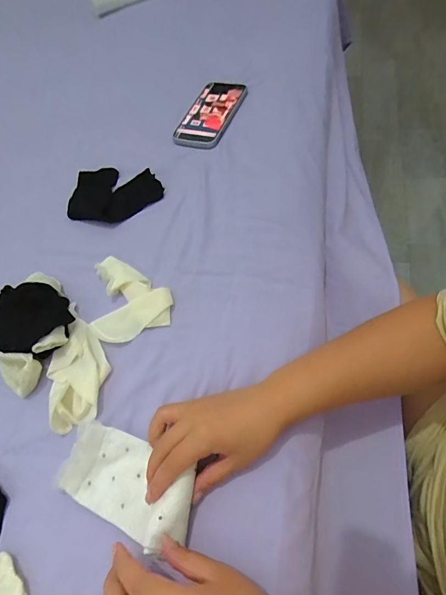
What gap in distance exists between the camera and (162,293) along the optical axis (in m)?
0.42

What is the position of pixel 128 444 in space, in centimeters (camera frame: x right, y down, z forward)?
(-9.4, 14.6, 34.7)

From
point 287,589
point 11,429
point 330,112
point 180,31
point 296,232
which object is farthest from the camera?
point 180,31

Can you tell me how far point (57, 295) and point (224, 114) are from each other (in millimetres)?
399

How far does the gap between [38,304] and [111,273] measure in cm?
9.1

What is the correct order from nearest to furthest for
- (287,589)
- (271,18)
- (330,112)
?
(287,589) < (330,112) < (271,18)

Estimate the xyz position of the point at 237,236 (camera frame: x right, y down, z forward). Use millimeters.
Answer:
(19, -79, 453)

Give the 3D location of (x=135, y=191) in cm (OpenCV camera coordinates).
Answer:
(-12.9, -15.7, 51.6)

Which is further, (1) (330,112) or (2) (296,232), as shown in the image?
(1) (330,112)

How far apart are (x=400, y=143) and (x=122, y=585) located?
4.790ft

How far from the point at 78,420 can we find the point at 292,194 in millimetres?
388

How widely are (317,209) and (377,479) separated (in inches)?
13.91

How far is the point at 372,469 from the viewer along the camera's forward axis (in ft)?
1.34

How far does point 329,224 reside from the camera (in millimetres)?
504

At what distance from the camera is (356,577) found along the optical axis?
0.36 metres

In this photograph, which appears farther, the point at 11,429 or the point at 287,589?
the point at 11,429

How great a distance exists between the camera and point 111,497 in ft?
1.08

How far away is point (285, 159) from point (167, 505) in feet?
1.48

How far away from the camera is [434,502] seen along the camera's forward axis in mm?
382

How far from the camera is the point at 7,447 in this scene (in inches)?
14.85

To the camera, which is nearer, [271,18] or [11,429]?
[11,429]

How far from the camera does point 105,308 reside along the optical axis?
442 mm

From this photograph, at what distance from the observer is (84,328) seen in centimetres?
41.6
